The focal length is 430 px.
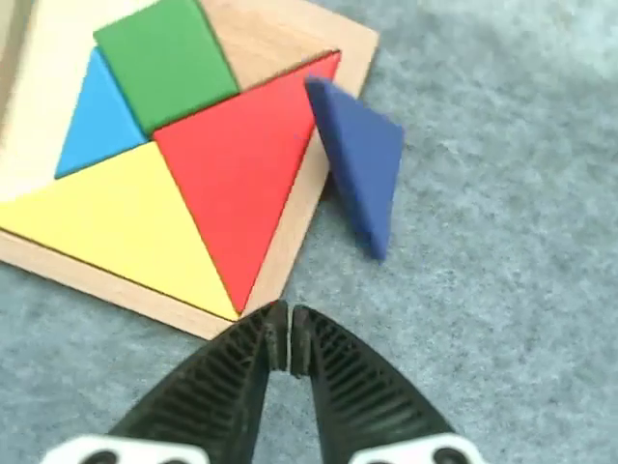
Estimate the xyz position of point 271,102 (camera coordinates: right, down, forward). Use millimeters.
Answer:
(-16, -42, 142)

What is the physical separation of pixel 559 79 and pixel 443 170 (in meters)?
0.050

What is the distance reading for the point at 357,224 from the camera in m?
0.147

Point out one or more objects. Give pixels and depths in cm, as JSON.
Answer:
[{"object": "dark blue triangle", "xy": [359, 159], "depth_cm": 12.8}]

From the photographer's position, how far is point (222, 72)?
140 mm

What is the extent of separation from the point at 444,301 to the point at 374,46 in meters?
0.093

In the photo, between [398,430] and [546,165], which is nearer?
[398,430]

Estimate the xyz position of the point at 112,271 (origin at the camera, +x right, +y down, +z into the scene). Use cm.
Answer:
(-7.1, 1.3, 15.0)

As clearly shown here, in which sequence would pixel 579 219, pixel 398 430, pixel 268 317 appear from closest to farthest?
1. pixel 398 430
2. pixel 268 317
3. pixel 579 219

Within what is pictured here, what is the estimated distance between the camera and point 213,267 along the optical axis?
151mm

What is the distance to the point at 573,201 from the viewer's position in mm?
158

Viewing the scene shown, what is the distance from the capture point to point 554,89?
0.151 metres

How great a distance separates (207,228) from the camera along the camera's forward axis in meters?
0.148

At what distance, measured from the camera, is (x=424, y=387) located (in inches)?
6.65

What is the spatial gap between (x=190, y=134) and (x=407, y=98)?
0.243 feet

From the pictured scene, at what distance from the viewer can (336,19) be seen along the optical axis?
0.139 meters

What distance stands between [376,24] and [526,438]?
0.166 m

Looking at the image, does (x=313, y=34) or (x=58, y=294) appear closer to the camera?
(x=313, y=34)
